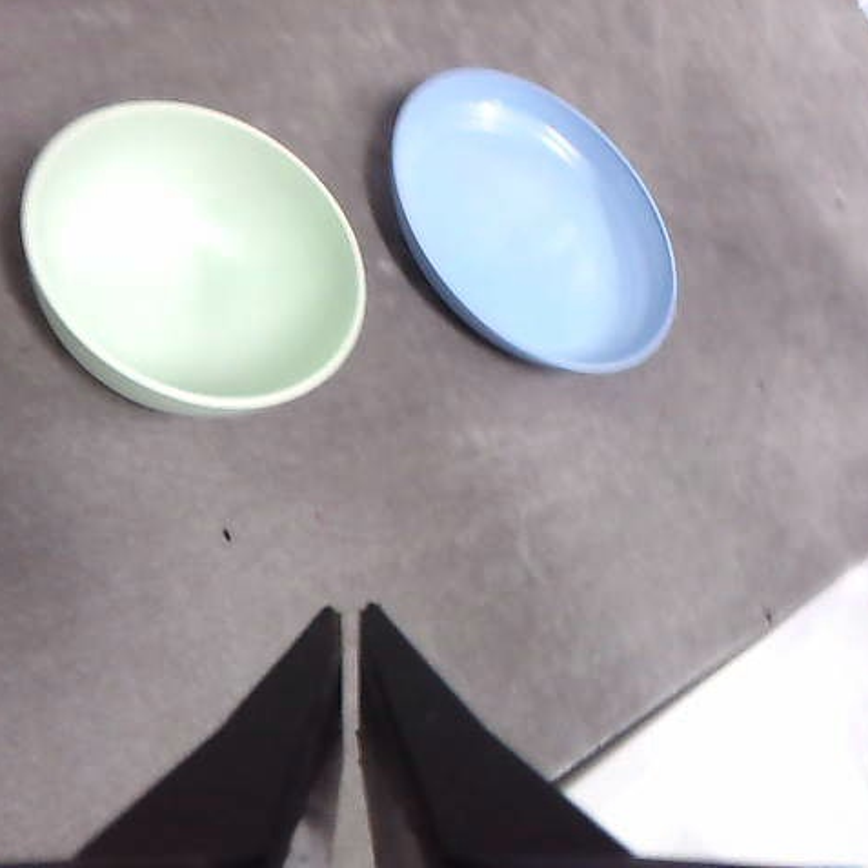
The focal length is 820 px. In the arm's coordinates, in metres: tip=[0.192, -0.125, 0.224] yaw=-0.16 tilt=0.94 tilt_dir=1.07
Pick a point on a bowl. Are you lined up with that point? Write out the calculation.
Bowl: at (195, 255)
Going straight down, the gripper lands at: (113, 781)
Offset right in the image ≈ 0.006 m
Offset up in the image ≈ 0.223 m
Image right, in the arm's axes = (cos(yaw), sin(yaw)) = (cos(-0.16), sin(-0.16)) = (0.987, -0.159)
Image up, in the arm's axes = (-sin(yaw), cos(yaw)) = (0.159, 0.987)
Move = offset right × image right + offset up × image up = 0.006 × (0.987, -0.159) + 0.223 × (0.159, 0.987) = (0.041, 0.219) m
New position = tip + move = (0.192, -0.125) + (0.041, 0.219) = (0.233, 0.094) m
Distance to move = √(0.041² + 0.219²) = 0.223 m
Lined up (within 0.02 m)? 0.223 ≥ 0.02, so no
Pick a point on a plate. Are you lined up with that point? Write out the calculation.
Plate: at (534, 217)
Going straight down, the gripper lands at: (113, 781)
Offset right in the image ≈ 0.209 m
Offset up in the image ≈ 0.325 m
Image right, in the arm's axes = (cos(yaw), sin(yaw)) = (cos(-0.16), sin(-0.16)) = (0.987, -0.159)
Image up, in the arm's axes = (-sin(yaw), cos(yaw)) = (0.159, 0.987)
Move = offset right × image right + offset up × image up = 0.209 × (0.987, -0.159) + 0.325 × (0.159, 0.987) = (0.258, 0.288) m
New position = tip + move = (0.192, -0.125) + (0.258, 0.288) = (0.450, 0.163) m
Distance to move = √(0.258² + 0.288²) = 0.387 m
Lined up (within 0.02 m)? 0.387 ≥ 0.02, so no
